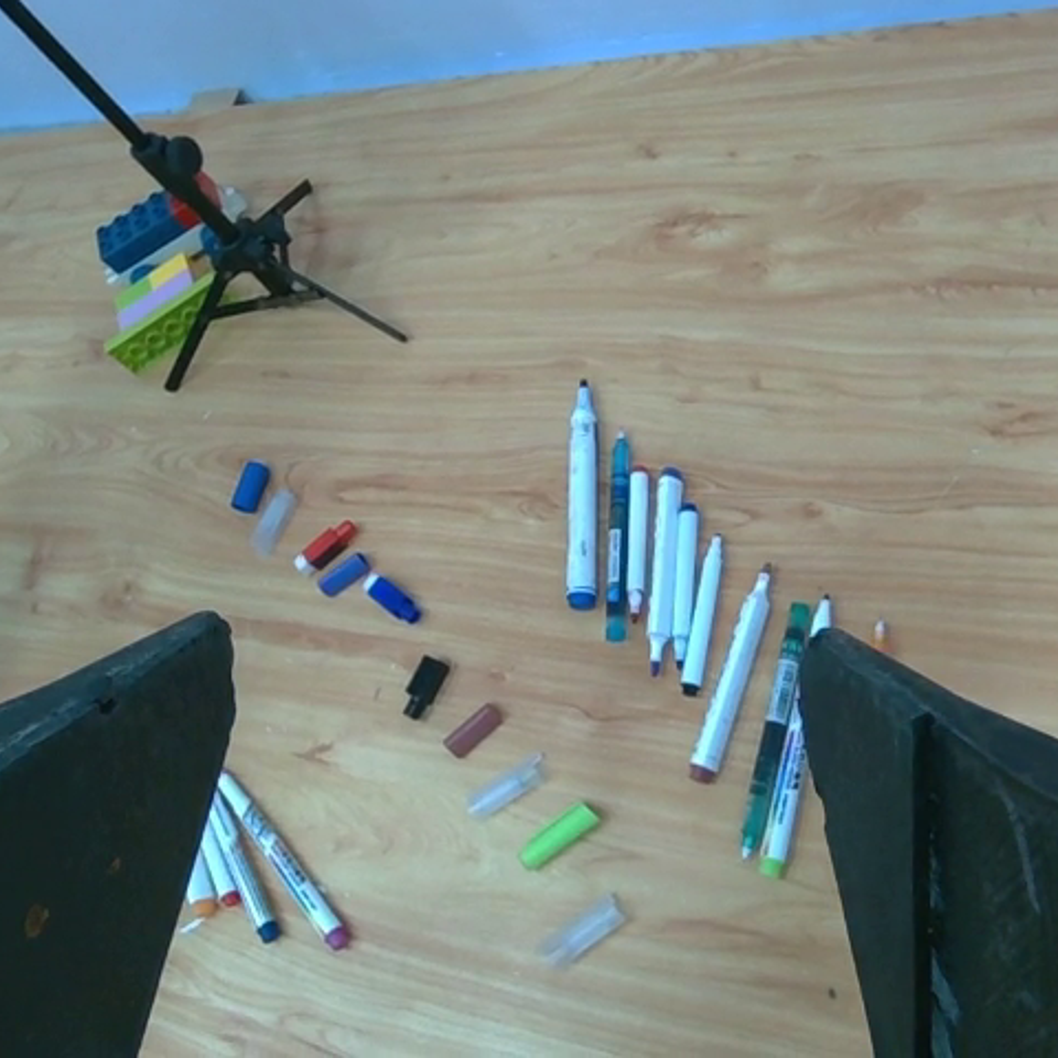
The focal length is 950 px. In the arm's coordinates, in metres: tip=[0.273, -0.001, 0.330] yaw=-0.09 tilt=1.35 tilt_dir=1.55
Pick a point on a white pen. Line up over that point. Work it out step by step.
White pen: at (721, 715)
Spot straight below the gripper: (761, 864)
Gap right in the picture: about -0.011 m
Gap up in the picture: about 0.066 m
Picture right, in the arm's axes = (cos(yaw), sin(yaw)) = (cos(-0.09), sin(-0.09)) = (0.996, -0.090)
Picture up, in the arm's axes = (-sin(yaw), cos(yaw)) = (0.090, 0.996)
Move = gap right * picture right + gap up * picture up = -0.011 * (0.996, -0.090) + 0.066 * (0.090, 0.996) = (-0.005, 0.067) m
New position = tip + move = (0.273, -0.001) + (-0.005, 0.067) = (0.268, 0.066) m
Distance to move = sqrt((-0.005)^2 + 0.067^2) = 0.067 m
Already lined up (within 0.02 m)? 0.067 >= 0.02, so no
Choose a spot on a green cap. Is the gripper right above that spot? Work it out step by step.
Green cap: at (578, 821)
Spot straight below the gripper: (761, 864)
Gap right in the picture: about -0.082 m
Gap up in the picture: about 0.023 m
Picture right, in the arm's axes = (cos(yaw), sin(yaw)) = (cos(-0.09), sin(-0.09)) = (0.996, -0.090)
Picture up, in the arm's axes = (-sin(yaw), cos(yaw)) = (0.090, 0.996)
Move = gap right * picture right + gap up * picture up = -0.082 * (0.996, -0.090) + 0.023 * (0.090, 0.996) = (-0.080, 0.030) m
New position = tip + move = (0.273, -0.001) + (-0.080, 0.030) = (0.193, 0.029) m
Distance to move = sqrt((-0.080)^2 + 0.030^2) = 0.085 m
Lined up (within 0.02 m)? 0.085 >= 0.02, so no
